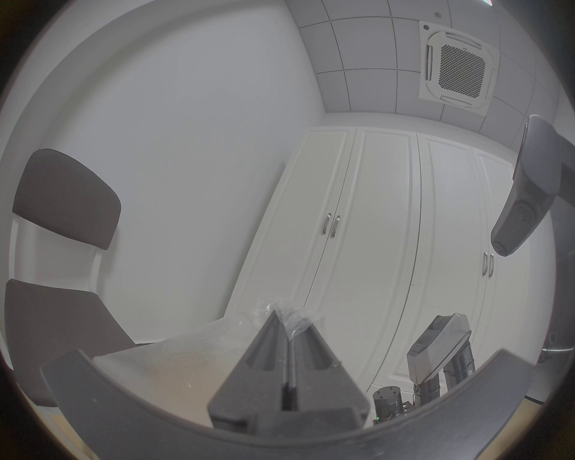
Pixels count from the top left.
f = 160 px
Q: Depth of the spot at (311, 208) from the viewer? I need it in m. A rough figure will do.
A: About 0.80 m from the camera.
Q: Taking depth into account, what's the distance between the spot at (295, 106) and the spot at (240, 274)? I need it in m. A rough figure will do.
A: Best guess: 1.49 m.
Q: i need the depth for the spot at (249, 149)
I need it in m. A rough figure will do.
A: Depth: 0.93 m.
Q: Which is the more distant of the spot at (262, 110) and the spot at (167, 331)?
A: It would be the spot at (262, 110).
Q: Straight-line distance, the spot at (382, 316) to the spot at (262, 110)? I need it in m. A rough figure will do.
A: roughly 1.37 m
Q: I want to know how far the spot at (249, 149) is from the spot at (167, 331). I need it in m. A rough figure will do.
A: Best guess: 1.24 m.
